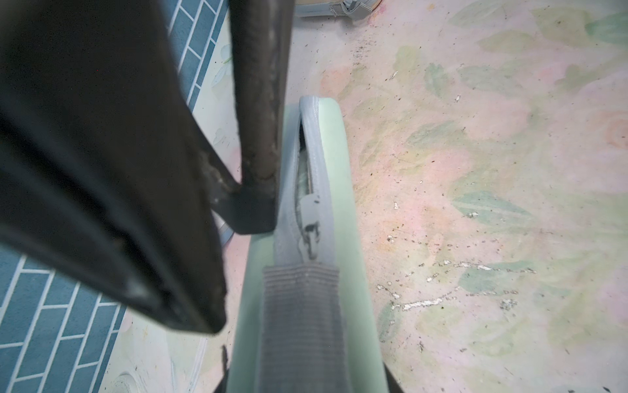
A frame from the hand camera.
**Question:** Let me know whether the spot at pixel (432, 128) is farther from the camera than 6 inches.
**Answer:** yes

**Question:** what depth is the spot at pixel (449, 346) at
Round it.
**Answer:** I'd estimate 18 centimetres.

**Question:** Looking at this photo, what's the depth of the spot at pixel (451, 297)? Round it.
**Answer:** Close to 18 centimetres.

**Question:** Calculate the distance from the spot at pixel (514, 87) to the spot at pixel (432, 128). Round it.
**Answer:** I'd say 7 centimetres.

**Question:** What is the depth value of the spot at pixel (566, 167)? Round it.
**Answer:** About 16 centimetres.

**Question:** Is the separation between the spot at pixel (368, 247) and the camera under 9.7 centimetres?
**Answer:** no

